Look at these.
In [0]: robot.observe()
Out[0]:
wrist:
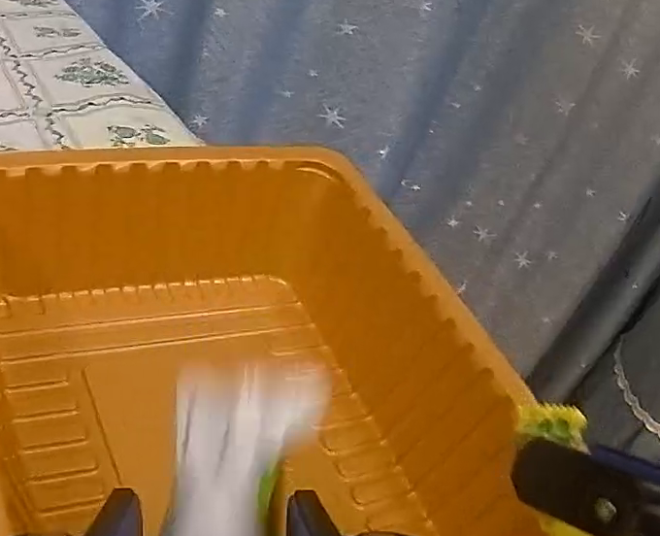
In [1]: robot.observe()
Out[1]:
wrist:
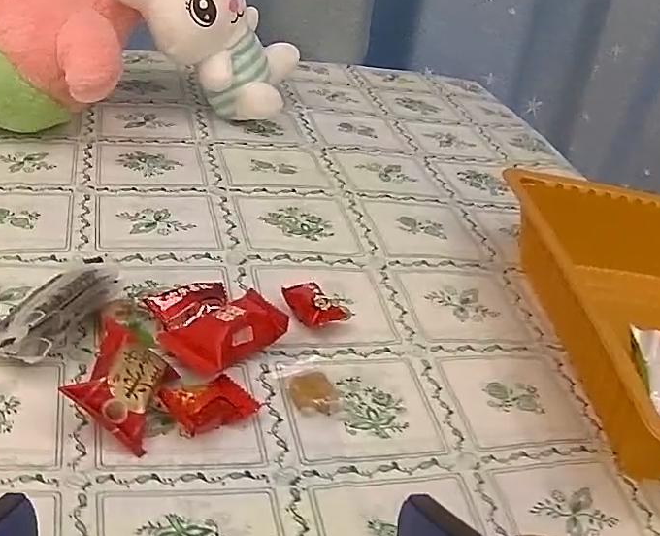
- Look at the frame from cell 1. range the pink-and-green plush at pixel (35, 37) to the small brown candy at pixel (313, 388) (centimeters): 34.8
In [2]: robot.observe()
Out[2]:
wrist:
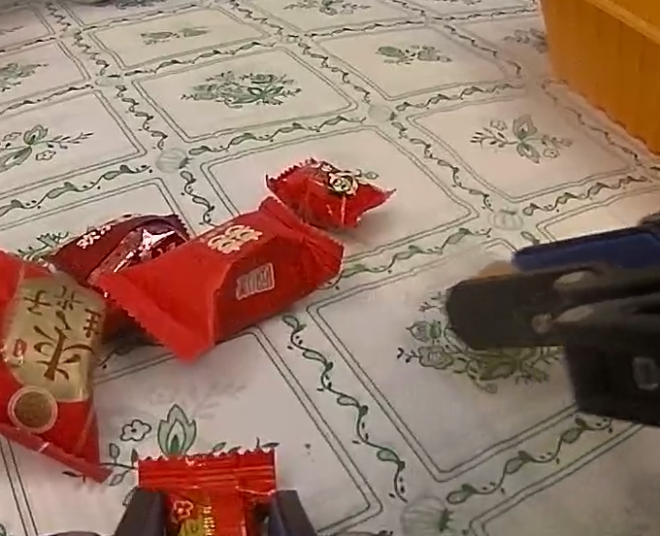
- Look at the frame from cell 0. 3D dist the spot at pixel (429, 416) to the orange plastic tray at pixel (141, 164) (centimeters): 16.9
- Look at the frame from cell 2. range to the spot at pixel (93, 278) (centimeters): 21.6
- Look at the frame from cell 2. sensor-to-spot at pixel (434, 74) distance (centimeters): 36.1
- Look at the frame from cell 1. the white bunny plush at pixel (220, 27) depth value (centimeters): 59.6
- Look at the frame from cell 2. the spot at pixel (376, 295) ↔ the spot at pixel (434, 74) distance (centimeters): 17.2
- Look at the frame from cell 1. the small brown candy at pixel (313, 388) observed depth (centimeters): 37.9
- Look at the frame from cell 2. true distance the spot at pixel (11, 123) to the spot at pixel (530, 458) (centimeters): 25.9
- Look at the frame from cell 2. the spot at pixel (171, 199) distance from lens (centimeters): 26.6
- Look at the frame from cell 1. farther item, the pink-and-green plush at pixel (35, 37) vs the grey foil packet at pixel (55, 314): pink-and-green plush
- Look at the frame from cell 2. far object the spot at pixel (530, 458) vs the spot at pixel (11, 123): spot at pixel (11, 123)
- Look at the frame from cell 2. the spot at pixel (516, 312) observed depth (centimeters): 16.6
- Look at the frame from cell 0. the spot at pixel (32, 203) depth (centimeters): 29.5
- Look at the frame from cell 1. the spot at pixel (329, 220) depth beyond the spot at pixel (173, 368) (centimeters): 16.9
